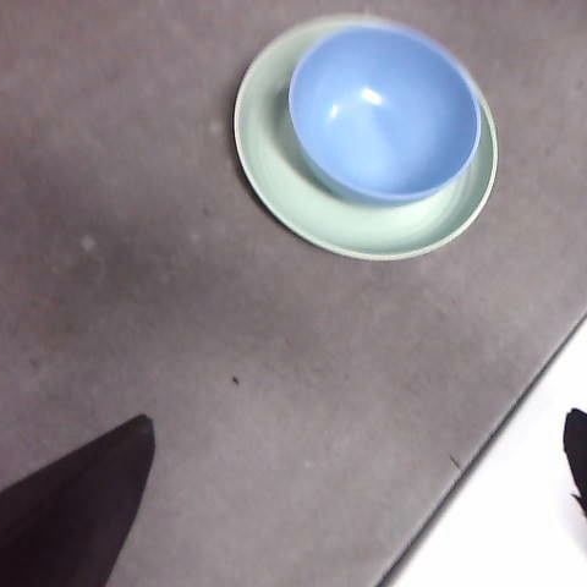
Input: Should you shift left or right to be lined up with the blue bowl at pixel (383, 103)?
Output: Should be right.
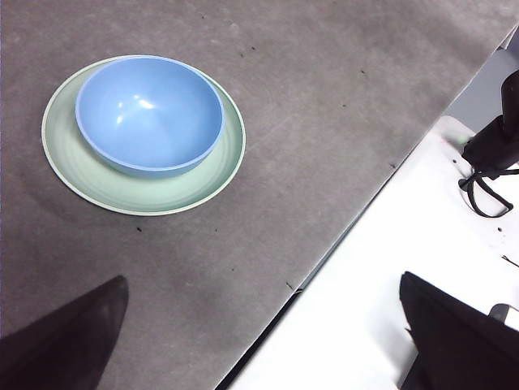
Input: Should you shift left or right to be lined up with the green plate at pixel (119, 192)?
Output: Should be left.
